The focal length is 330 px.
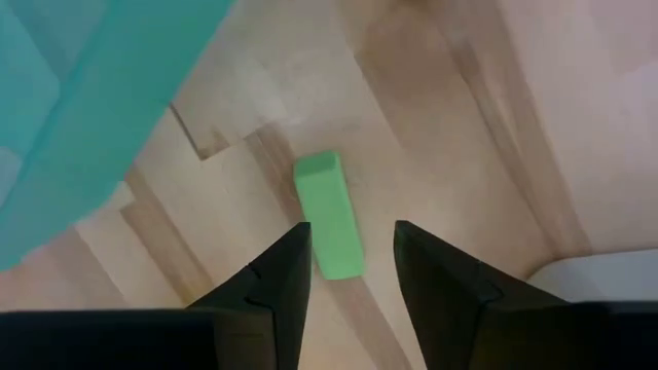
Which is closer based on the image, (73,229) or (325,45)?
(325,45)

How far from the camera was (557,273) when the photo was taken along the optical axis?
5.52 inches

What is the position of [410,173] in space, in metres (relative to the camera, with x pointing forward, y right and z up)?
(0.154, 0.039, 0.004)

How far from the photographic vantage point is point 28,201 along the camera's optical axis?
116 millimetres

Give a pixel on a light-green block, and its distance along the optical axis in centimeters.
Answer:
[329, 228], 15.5 centimeters

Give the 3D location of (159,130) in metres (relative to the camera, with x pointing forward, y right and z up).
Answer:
(0.166, -0.083, 0.026)

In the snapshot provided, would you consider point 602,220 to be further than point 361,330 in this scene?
No

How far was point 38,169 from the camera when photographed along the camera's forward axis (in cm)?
11.0

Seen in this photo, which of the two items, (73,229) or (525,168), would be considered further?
(73,229)

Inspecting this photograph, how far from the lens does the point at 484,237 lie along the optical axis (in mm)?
157

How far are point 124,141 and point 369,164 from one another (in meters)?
0.11

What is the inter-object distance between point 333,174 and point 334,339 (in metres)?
0.09

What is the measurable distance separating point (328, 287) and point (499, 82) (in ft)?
0.41

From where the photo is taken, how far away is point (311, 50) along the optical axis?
148 millimetres

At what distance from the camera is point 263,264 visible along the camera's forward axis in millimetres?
75

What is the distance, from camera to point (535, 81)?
0.14 m

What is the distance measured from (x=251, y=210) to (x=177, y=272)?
5.9 centimetres

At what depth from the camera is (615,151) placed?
0.14 m
